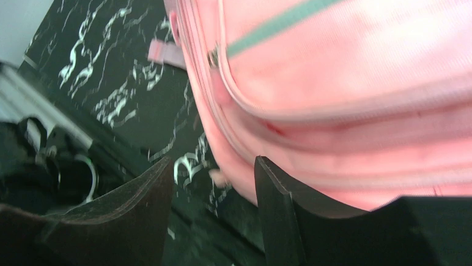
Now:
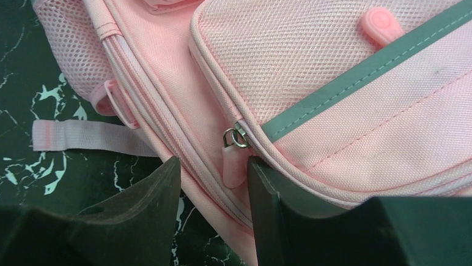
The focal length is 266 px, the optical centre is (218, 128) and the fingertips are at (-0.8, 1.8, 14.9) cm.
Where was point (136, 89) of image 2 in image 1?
[181, 17]
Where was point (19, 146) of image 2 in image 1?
[142, 54]
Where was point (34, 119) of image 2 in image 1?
[152, 39]
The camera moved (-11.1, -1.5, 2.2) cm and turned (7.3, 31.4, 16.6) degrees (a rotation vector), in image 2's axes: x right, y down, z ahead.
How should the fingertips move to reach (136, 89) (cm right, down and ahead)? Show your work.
Match in image 1: (181, 17)
Lens distortion: small
With the camera's turn undone = (181, 17) rotated by (-7.3, -31.4, -16.6) degrees = (-29, 71)
Disparity in x = -29 - 136 = -165 px
Pixels from centre = -29 - 218 = -247 px
Depth = (focal length · move right - pixels from centre · move ahead) / disparity = (266 · (-11.1) - (-247) · 2.2) / (-165) = (-2952.6 - (-543.4)) / (-165) = -2409.2 / (-165) = 14.6 cm
Right of the camera = (x - centre x) · depth / focal length = (136 - 218) · 14.6 / 266 = -4.5 cm
Down from the camera = (y - centre y) · depth / focal length = (89 - 128) · 14.6 / 266 = -2.1 cm
Offset = (right, down, depth) - fingertips = (-4.5, -2.1, 14.6) - (-0.8, 1.8, 14.9) = (-3.7, -3.9, -0.3) cm
Between the fingers? no
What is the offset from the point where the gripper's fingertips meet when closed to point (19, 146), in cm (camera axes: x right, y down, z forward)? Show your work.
Match in image 1: (142, 54)
Lens distortion: small
With the camera's turn undone = (142, 54) rotated by (-7.3, -31.4, -16.6) degrees = (-87, 128)
Disparity in x = -87 - 19 = -106 px
Pixels from centre = -87 - 218 = -305 px
Depth = (focal length · move right - pixels from centre · move ahead) / disparity = (266 · (-11.1) - (-305) · 2.2) / (-106) = (-2952.6 - (-671)) / (-106) = -2281.6 / (-106) = 21.5 cm
Right of the camera ≈ -16.3 cm
Down from the camera ≈ 1.5 cm
Offset = (right, down, depth) - fingertips = (-16.3, 1.5, 21.5) - (-0.8, 1.8, 14.9) = (-15.5, -0.3, 6.6) cm
Between the fingers? no
